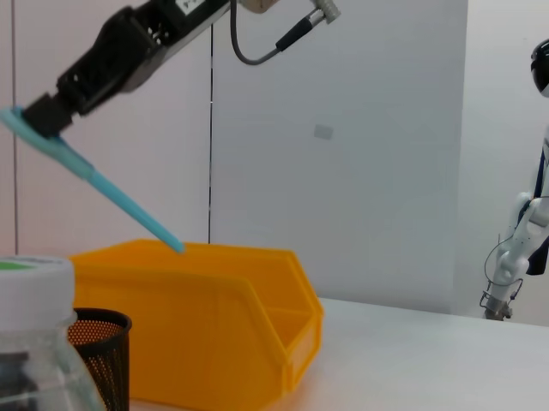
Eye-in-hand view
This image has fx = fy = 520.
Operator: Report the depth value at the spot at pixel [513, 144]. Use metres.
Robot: Maybe 2.228 m.
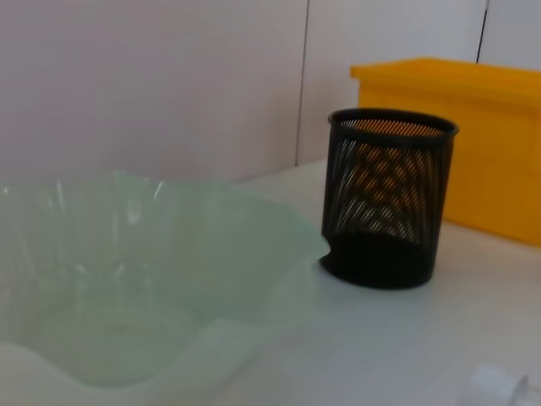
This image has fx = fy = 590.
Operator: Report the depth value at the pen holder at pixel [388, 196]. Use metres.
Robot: Maybe 0.360 m.
